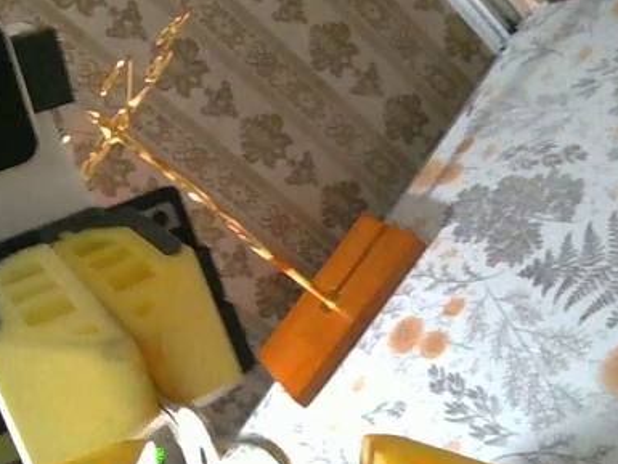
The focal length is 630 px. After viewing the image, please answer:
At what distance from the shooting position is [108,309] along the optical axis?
12.4 centimetres

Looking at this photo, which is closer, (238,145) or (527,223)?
(527,223)

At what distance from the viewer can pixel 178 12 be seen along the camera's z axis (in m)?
0.692

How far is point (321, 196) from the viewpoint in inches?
31.61

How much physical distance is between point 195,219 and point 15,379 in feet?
2.066

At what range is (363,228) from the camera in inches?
29.19

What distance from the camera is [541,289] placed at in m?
0.521

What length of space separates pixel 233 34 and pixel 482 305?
16.22 inches

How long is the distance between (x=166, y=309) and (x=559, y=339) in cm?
42.1

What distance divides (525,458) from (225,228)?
0.430 meters

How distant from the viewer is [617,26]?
0.651 metres

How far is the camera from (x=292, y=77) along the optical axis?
762mm

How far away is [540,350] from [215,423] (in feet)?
1.444

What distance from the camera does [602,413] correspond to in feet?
1.386

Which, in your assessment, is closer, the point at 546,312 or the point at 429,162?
the point at 546,312

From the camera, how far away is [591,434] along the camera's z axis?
420 millimetres

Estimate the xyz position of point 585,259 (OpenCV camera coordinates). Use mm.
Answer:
(213, 21, 507)

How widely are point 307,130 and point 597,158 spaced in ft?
1.110

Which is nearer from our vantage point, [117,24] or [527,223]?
[527,223]

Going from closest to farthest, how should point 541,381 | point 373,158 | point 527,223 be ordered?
point 541,381
point 527,223
point 373,158

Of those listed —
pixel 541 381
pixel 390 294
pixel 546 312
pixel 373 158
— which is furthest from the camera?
pixel 373 158

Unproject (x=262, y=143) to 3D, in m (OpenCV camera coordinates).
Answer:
(-0.057, -0.107, 0.758)

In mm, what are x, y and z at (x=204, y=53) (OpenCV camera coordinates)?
(-120, -205, 712)
